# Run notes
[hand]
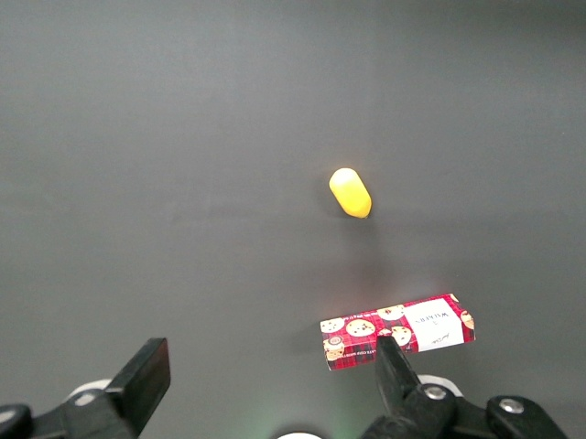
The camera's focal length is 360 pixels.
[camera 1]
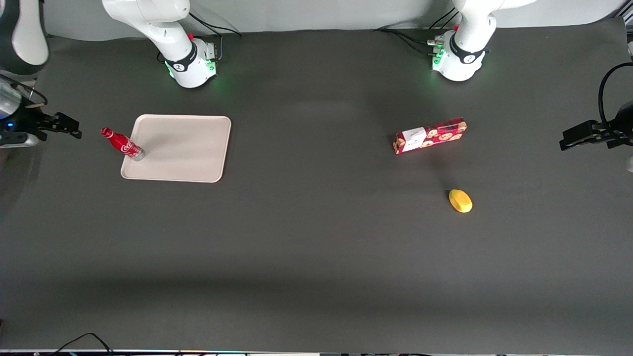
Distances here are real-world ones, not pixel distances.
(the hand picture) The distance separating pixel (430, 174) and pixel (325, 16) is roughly 29.3 cm.
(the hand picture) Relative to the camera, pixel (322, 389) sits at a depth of 66.4 cm.
